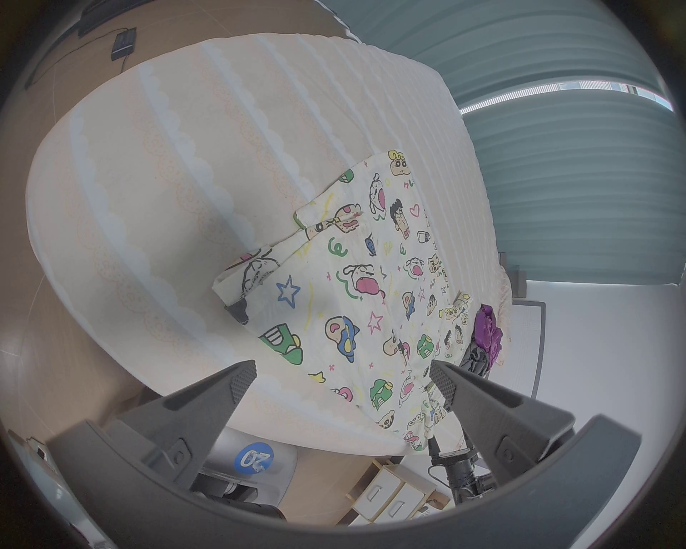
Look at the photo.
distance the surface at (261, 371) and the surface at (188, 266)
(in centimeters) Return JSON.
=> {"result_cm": 10.5}
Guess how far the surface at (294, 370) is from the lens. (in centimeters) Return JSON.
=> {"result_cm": 16.3}
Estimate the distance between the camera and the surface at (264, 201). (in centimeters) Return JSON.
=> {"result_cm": 14.7}
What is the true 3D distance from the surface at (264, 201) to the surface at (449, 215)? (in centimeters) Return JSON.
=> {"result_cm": 45.4}
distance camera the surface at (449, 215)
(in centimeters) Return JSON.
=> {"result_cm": 42.8}
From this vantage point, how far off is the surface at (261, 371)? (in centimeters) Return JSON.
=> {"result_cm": 14.3}
